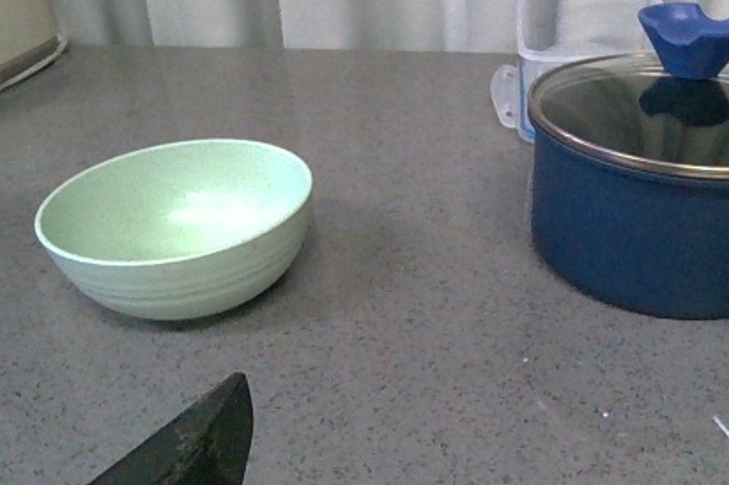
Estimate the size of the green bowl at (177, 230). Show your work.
Physical size ≈ 12.6 cm
Opposite edges: (36, 230), (305, 230)
Size in pixels = 305 − 36 = 269 px
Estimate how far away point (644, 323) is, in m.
0.364
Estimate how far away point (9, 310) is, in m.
0.374
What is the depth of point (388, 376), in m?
0.331
